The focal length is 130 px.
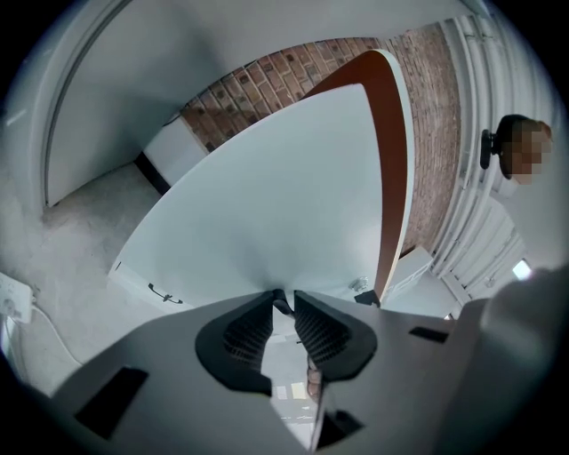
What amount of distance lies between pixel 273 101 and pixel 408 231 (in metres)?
1.71

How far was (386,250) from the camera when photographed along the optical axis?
22.8 centimetres

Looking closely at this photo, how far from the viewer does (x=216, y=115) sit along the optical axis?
1.535 feet

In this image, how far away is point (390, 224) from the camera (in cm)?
18.3

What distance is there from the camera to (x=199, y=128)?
0.48 m

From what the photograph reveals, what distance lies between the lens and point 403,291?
62.31 inches

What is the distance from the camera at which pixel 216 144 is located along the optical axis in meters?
0.54

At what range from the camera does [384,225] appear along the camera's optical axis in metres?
0.20

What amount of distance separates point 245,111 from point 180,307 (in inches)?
32.59

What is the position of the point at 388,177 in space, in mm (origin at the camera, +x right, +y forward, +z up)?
(134, 141, 62)

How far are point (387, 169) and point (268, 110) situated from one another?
0.61m

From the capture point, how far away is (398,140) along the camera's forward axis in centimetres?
9.6

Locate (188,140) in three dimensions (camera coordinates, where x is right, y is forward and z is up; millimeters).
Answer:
(-435, 479, 389)

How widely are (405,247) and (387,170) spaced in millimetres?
1902

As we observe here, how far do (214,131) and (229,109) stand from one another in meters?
0.12

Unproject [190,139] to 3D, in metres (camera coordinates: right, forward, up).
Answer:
(-0.425, 0.477, 0.395)

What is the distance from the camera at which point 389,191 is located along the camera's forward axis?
0.502 feet
